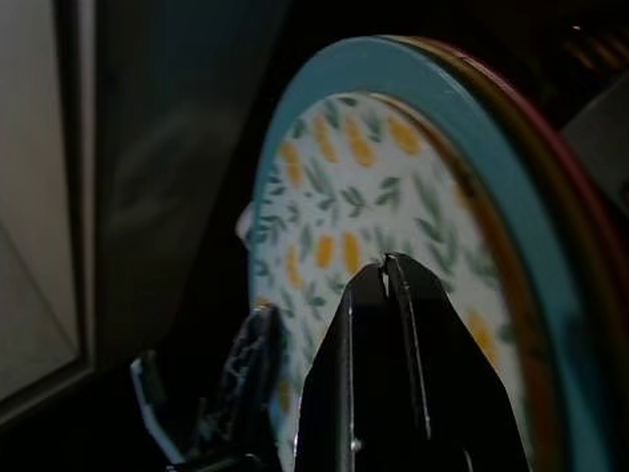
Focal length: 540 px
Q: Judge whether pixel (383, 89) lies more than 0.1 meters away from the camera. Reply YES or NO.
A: YES
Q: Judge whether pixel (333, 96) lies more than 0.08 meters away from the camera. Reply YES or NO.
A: YES
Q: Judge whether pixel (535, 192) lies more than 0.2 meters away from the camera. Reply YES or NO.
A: NO
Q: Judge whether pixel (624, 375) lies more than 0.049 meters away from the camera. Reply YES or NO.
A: YES
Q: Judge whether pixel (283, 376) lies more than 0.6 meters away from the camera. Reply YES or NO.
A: NO
